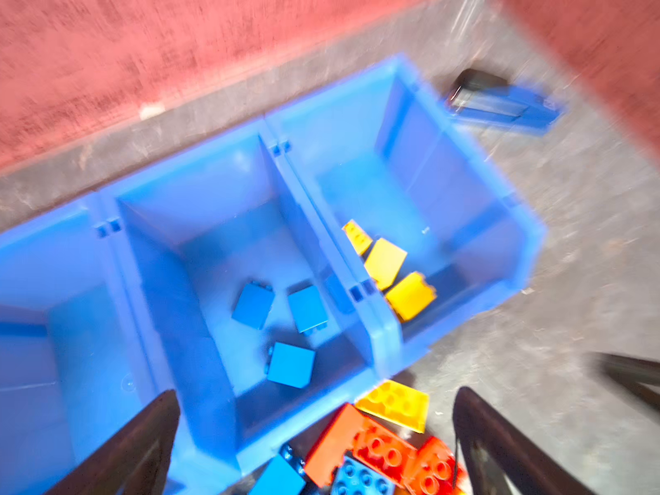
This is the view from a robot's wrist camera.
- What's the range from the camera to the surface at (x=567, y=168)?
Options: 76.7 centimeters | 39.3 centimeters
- 39.3 centimeters
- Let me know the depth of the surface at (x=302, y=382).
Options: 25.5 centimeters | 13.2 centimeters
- 25.5 centimeters
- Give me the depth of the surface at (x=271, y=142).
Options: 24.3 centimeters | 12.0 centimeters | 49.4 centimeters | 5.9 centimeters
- 24.3 centimeters
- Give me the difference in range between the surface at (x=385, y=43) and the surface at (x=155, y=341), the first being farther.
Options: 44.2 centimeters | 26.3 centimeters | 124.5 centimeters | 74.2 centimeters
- 26.3 centimeters
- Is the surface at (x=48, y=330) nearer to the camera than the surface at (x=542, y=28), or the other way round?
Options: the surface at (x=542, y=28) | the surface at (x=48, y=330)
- the surface at (x=48, y=330)
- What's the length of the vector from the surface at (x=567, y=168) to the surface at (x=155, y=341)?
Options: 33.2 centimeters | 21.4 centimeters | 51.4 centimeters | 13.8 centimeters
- 51.4 centimeters
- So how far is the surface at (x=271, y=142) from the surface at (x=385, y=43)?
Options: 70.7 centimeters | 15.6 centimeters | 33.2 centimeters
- 33.2 centimeters
